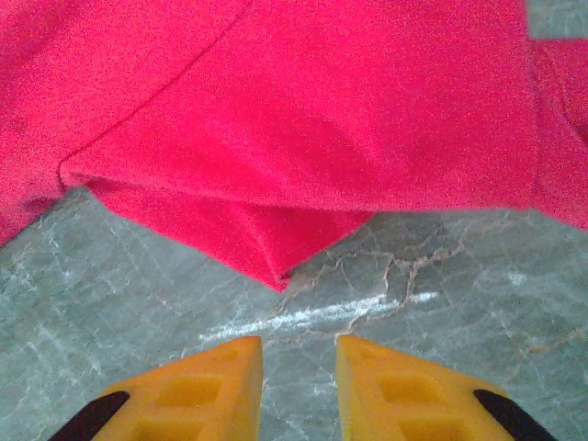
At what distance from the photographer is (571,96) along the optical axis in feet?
0.334

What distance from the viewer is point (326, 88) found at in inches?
4.50

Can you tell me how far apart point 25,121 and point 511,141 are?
17.4 centimetres

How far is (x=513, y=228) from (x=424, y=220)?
0.090 feet

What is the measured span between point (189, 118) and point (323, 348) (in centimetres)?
10.0

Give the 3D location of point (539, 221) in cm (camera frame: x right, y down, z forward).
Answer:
(7.7, 0.1, 11.3)

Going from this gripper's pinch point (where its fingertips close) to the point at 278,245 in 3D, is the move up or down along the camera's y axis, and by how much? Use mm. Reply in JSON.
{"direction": "up", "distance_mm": 25}

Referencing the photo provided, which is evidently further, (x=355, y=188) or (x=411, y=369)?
(x=355, y=188)

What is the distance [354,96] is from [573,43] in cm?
6.2

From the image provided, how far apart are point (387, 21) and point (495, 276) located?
0.089 m

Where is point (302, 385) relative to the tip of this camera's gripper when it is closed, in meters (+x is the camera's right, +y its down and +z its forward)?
(0.002, 0.033, 0.053)

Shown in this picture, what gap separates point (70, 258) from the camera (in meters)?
0.156

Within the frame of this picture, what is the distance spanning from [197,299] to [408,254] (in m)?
0.086

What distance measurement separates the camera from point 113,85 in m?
0.129

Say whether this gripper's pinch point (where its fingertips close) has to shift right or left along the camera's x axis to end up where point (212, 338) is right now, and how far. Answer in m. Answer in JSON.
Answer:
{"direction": "left", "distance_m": 0.036}

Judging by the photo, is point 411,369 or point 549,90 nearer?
point 411,369

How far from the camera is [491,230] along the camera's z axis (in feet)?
0.384

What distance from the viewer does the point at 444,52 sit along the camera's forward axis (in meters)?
0.106

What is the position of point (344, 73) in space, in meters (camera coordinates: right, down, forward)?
(0.015, -0.045, 0.112)

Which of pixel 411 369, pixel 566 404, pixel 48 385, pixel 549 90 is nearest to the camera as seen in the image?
pixel 411 369

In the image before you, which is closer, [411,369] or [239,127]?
[411,369]

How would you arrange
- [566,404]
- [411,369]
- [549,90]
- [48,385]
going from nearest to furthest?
[411,369] < [549,90] < [566,404] < [48,385]

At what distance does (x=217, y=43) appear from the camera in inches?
4.70

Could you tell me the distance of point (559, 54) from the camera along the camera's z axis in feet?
0.331

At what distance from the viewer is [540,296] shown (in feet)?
0.389

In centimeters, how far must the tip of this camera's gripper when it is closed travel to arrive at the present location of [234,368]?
2.5

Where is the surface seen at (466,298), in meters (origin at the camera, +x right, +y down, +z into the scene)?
(0.058, 0.028, 0.124)
